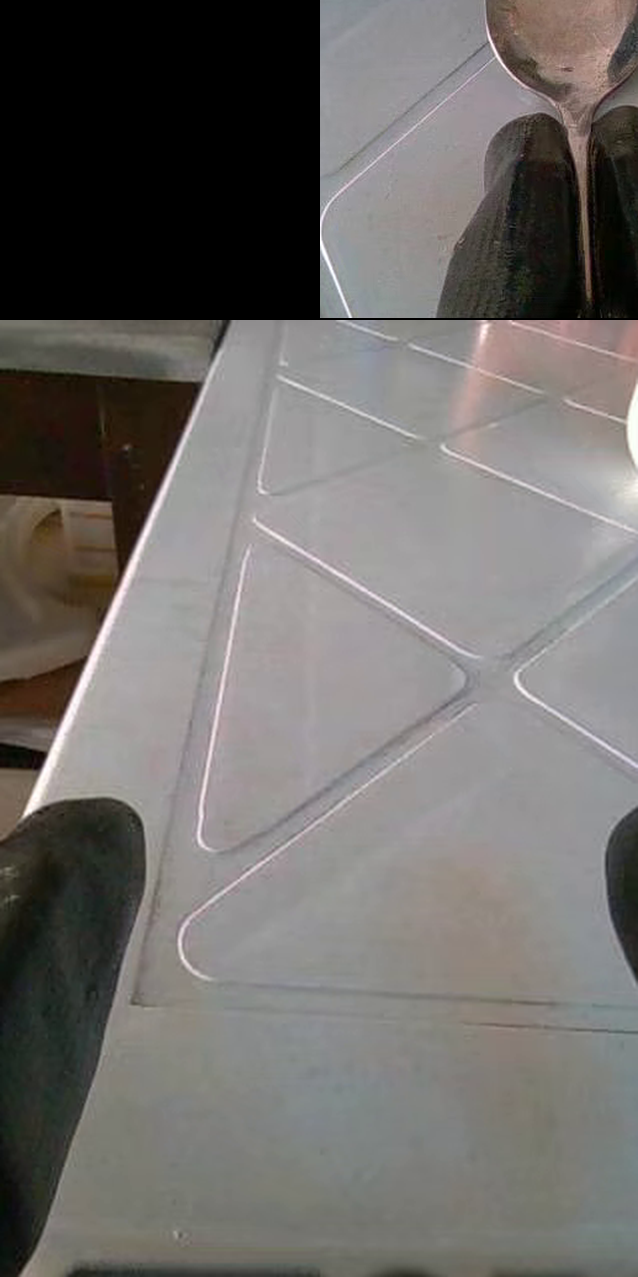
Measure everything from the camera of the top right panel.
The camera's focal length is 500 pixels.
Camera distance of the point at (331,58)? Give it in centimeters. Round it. roughly 13 centimeters
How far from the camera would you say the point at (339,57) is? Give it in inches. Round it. roughly 5 inches
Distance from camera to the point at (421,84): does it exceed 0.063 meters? yep
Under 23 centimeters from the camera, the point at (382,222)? yep
